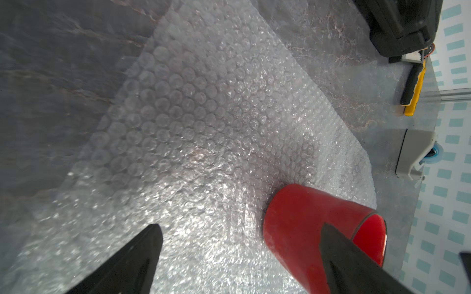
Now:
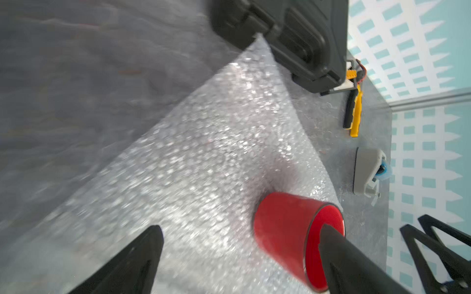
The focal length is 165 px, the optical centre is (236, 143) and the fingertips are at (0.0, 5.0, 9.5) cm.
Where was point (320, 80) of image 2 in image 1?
[407, 38]
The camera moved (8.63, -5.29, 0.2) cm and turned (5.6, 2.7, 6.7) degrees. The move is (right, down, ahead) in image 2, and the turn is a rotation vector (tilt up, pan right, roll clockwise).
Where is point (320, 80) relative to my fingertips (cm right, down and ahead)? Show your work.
Same point in image 1: (407, 38)
Lens distortion: small
With the camera's turn undone = (407, 38) rotated by (-5.6, -2.7, -6.7) degrees = (372, 47)
Disparity in x = 372 - 320 = 52 px
Pixels from centre = 372 - 236 = 136 px
Depth = (focal length · move right - pixels from centre · move ahead) / disparity = (165 · 8.63 - 136 · 0.2) / 52 = (1423.95 - 27.2) / 52 = 1396.75 / 52 = 26.9 cm
Right of the camera ≈ 13.7 cm
Down from the camera ≈ -9.7 cm
From the fingertips = (right, down, depth) - fingertips = (13.7, -9.7, 26.9) - (0.0, 5.0, 9.5) = (13.7, -14.7, 17.4) cm
Between the fingers? no
